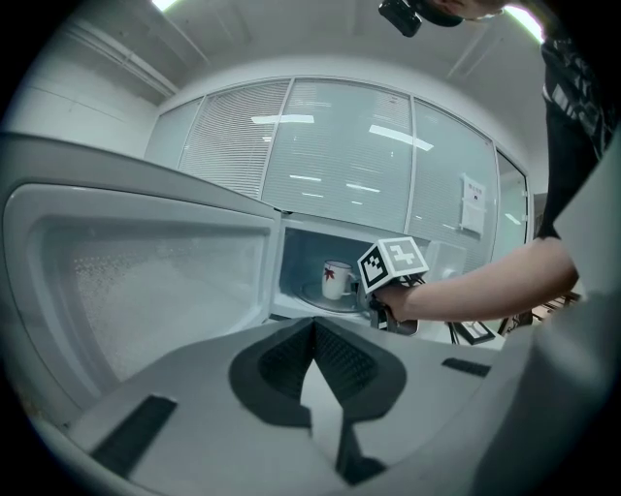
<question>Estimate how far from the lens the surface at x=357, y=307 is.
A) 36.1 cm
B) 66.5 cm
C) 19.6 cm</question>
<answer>A) 36.1 cm</answer>
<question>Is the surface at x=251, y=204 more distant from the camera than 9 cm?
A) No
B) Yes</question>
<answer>B) Yes</answer>
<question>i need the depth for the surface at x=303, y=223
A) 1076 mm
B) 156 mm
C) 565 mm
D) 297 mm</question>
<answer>D) 297 mm</answer>
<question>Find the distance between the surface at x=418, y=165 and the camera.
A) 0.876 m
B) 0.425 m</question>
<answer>A) 0.876 m</answer>
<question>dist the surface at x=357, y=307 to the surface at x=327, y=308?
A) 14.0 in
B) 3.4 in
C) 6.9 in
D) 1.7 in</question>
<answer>B) 3.4 in</answer>
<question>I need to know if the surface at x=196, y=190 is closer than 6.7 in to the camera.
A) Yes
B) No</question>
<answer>A) Yes</answer>
